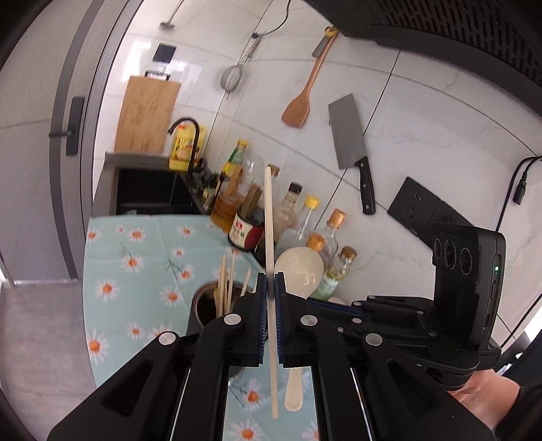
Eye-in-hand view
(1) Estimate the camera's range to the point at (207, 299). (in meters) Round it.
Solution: About 0.26 m
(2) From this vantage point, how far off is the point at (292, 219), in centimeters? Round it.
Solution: About 53 cm
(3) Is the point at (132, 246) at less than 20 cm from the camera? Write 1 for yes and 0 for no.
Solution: 0
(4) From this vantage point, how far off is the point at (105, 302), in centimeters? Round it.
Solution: About 29 cm
